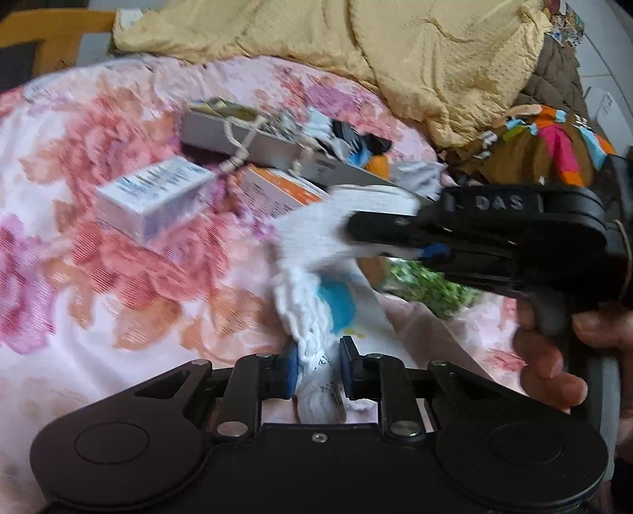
Prompt: How far does point (119, 77) lie from the point of view of this shot, in meters? Just the number.
Response: 0.236

Prompt: How far is point (235, 142) from where the picture was taken, in meters? Just the number.
Response: 0.282

Prompt: What's the camera-distance offset of point (425, 106) beyond the flowered bedcover near (79, 276), in meters? Just the number.
Response: 0.491

Prompt: depth check: point (135, 493) beyond point (382, 217)?
Response: no

Prompt: Tell me if the white bag near (316, 316) is beyond 0.4m from the camera.
Response: no

Prompt: Give an estimate of the distance between the white bag near (316, 316) and point (425, 106). In meters, please. Just the number.
Response: 0.692

Prompt: For the log: distance between point (192, 78) and the flowered bedcover near (79, 276), in meters? Just the number.
Response: 0.462

Prompt: Depth to point (267, 61), please. In meters, please. Just the number.
Response: 0.583

